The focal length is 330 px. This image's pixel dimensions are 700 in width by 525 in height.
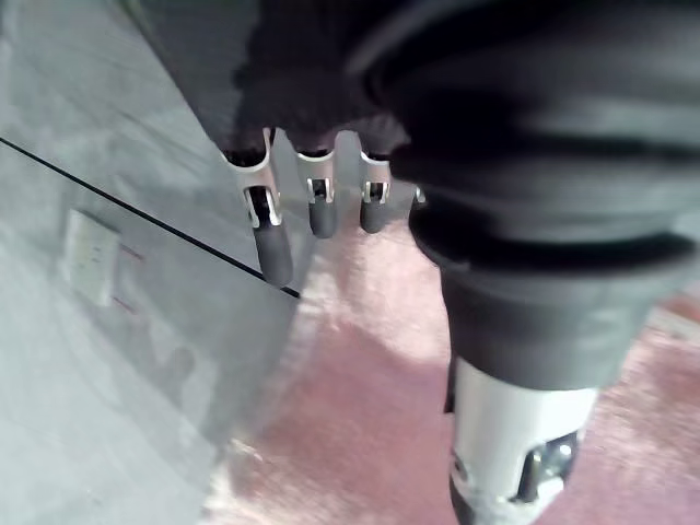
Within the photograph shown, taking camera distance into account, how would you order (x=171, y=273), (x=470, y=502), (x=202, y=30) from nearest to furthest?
(x=202, y=30) → (x=470, y=502) → (x=171, y=273)

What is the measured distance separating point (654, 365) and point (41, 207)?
567 mm

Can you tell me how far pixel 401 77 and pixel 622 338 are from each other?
0.220 feet

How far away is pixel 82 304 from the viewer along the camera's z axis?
360mm

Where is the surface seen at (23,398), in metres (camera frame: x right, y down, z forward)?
(-0.440, 0.162, 0.431)

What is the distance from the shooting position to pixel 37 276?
1.284 ft

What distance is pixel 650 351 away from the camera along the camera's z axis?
16.6cm

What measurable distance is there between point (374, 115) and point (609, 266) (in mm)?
57

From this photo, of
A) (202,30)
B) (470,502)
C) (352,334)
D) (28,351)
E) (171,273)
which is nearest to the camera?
(202,30)

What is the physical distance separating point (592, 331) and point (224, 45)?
0.296 ft

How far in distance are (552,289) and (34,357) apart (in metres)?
0.567

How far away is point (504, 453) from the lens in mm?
87

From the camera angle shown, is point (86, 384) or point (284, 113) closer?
point (284, 113)

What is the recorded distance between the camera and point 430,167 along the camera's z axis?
0.065 m

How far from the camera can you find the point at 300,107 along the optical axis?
0.078 metres

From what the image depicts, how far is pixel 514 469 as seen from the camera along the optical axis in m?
0.087

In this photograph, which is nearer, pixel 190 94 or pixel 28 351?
pixel 190 94

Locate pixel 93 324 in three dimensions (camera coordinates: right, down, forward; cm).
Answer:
(-28.3, 5.3, 35.5)

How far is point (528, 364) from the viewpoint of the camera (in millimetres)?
71

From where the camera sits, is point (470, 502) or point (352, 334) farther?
point (352, 334)

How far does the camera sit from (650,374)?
0.167 metres

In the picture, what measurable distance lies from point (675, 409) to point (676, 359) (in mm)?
26

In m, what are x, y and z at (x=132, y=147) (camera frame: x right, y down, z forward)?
(-0.211, -0.120, 0.310)
